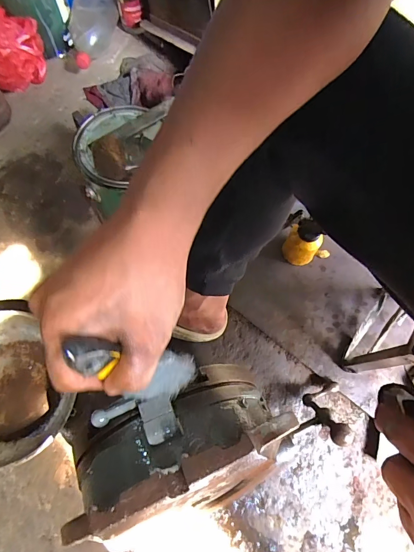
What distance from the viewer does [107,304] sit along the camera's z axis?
17.9cm

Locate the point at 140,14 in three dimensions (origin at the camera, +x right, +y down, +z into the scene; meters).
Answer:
(-0.194, -0.765, 1.055)

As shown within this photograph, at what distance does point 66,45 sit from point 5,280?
75.5 cm

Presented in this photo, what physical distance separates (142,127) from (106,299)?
1.559 ft

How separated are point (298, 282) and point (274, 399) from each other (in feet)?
0.771

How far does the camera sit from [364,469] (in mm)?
560

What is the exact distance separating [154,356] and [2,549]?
58.3cm

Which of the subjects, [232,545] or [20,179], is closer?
[232,545]

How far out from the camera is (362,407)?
0.592 m

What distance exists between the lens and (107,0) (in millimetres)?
1095

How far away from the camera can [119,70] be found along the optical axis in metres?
1.035

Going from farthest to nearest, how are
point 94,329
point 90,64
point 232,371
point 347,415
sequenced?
point 90,64 > point 347,415 > point 232,371 > point 94,329

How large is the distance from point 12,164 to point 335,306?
818mm

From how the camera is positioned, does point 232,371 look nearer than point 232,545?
Yes

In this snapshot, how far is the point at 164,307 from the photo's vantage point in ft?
0.640

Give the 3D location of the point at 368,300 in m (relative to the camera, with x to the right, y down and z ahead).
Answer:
(0.323, 0.050, 0.669)

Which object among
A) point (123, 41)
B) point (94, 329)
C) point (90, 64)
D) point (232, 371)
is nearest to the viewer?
point (94, 329)

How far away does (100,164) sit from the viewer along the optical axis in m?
0.519

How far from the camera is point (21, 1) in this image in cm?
92.3

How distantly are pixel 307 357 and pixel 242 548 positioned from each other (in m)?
0.326

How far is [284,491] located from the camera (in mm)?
549

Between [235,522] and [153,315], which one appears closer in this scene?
[153,315]

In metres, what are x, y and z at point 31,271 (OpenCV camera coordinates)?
(-0.362, -0.006, 0.718)
